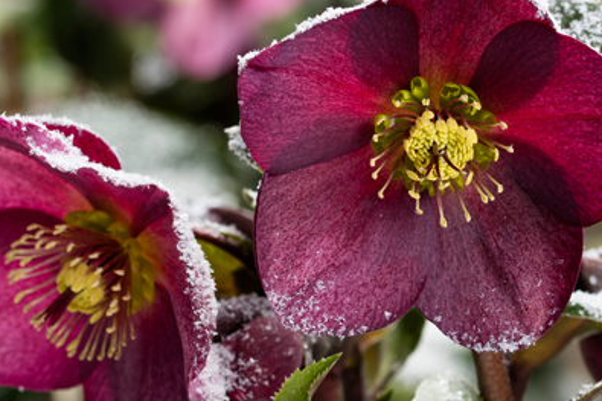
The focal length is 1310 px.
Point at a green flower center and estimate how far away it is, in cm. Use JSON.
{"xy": [438, 144], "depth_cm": 21.5}
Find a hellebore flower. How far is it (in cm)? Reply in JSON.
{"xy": [438, 157], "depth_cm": 21.5}
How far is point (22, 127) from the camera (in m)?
0.195
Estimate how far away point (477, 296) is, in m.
0.203
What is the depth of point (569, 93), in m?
0.197
